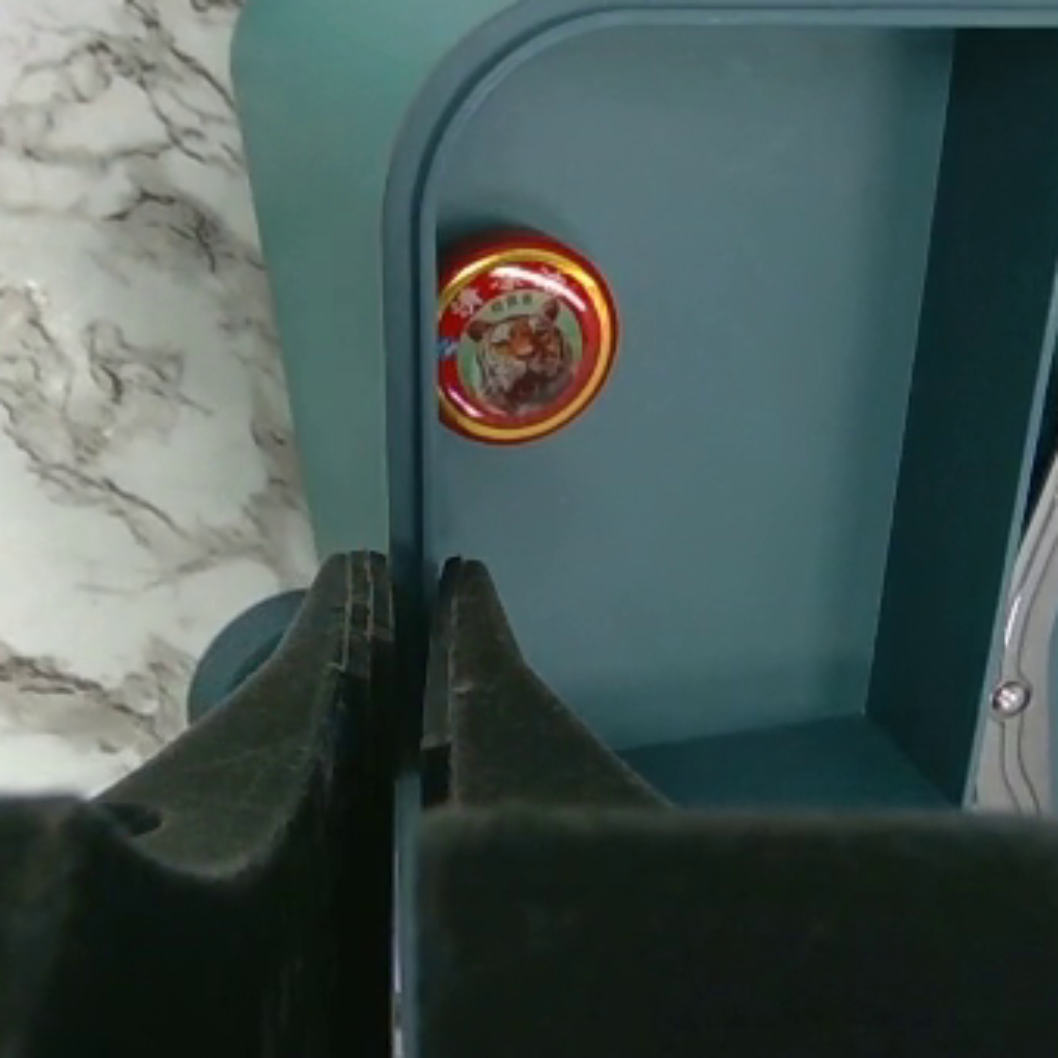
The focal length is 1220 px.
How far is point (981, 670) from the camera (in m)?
0.189
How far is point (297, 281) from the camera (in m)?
0.250
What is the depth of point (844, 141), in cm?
17.3
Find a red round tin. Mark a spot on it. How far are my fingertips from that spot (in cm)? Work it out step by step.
Where the fingertips would meet: pixel (419, 579), depth ≈ 14.9 cm
Red round tin: pixel (524, 309), depth ≈ 15.8 cm
Forward = object depth - fingertip depth = 15.8 - 14.9 = 0.9 cm
Right of the fingertips ≈ 1.3 cm
Down from the fingertips ≈ -3.4 cm
Distance = √(forward² + right² + down²) = √(0.9² + 1.3² + (-3.4)²) = 3.7 cm
